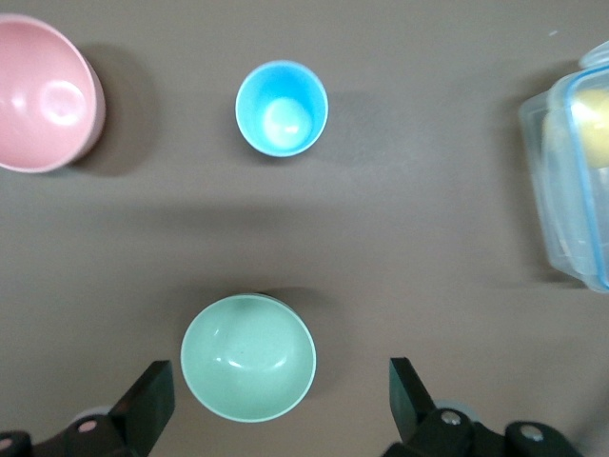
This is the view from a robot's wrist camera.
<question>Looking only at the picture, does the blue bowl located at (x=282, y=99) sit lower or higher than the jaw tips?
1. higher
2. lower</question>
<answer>1. higher</answer>
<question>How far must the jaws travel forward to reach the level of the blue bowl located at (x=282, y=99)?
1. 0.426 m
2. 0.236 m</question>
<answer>2. 0.236 m</answer>
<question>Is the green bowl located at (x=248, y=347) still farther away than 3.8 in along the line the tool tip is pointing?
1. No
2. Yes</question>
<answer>2. Yes</answer>
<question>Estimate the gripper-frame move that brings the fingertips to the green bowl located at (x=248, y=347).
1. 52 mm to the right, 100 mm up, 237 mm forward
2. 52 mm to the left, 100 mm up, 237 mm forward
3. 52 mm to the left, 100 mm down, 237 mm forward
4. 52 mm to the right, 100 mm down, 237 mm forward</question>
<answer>3. 52 mm to the left, 100 mm down, 237 mm forward</answer>
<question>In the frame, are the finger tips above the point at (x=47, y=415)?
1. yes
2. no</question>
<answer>1. yes</answer>
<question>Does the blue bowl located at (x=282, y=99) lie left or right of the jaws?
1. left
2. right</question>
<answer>1. left</answer>
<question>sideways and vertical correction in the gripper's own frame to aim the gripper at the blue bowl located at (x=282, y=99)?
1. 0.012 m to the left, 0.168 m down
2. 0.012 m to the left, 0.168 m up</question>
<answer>2. 0.012 m to the left, 0.168 m up</answer>
